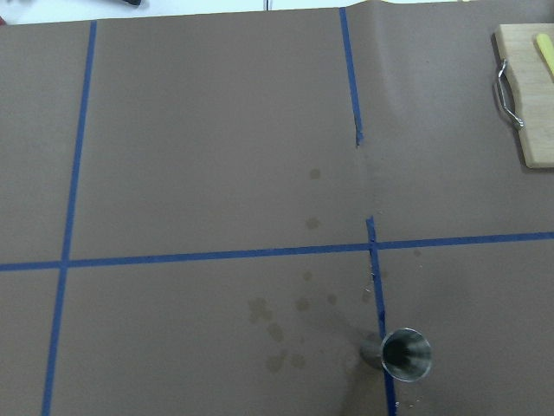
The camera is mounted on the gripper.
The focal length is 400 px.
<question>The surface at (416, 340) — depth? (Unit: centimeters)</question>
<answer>Approx. 39.3 centimeters.</answer>
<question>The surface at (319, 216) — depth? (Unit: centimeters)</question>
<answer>Approx. 54.3 centimeters.</answer>
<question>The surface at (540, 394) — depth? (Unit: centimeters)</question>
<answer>Approx. 47.5 centimeters.</answer>
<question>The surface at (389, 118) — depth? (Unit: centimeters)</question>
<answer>Approx. 58.9 centimeters.</answer>
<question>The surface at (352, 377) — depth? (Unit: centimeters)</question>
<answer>Approx. 48.1 centimeters.</answer>
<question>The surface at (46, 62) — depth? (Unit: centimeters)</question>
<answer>Approx. 61.8 centimeters.</answer>
